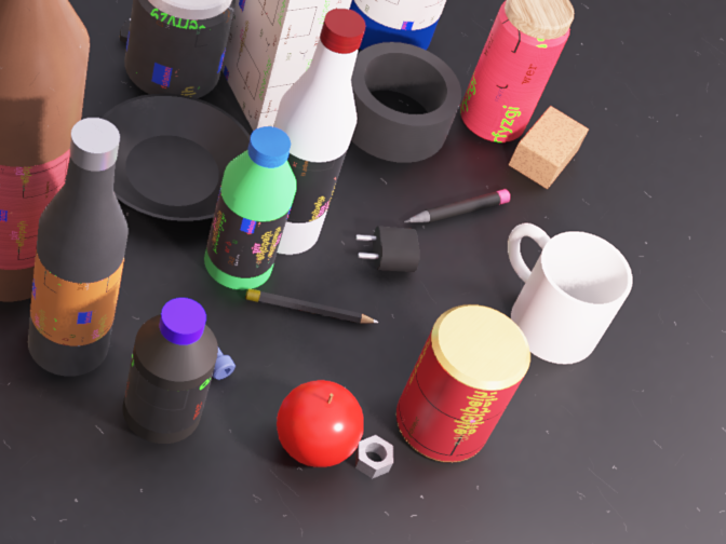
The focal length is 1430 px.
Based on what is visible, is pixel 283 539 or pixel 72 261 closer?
pixel 72 261

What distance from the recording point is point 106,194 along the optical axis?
929 mm

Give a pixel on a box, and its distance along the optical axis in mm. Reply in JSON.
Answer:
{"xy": [548, 147], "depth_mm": 1283}

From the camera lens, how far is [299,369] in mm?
1111

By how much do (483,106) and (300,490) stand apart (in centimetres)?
41.9

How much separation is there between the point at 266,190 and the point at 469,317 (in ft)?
0.58

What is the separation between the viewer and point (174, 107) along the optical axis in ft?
4.02

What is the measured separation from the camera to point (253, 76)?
4.028ft

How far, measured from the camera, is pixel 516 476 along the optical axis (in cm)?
109.7

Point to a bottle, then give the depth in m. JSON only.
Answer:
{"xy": [320, 125], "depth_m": 1.065}

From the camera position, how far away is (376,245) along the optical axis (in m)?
1.19

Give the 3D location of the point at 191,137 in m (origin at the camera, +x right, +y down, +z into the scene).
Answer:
(-0.147, -0.115, 1.225)

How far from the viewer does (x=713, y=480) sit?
1.14 m

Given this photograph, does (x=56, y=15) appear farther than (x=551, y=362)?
No

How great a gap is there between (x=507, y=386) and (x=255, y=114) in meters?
0.37

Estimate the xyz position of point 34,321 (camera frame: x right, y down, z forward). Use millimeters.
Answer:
(-237, 35, 1029)

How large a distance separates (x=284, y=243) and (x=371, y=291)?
8.1 cm

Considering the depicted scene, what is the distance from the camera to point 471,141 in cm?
130.9

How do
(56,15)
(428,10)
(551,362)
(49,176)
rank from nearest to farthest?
(56,15) → (49,176) → (551,362) → (428,10)
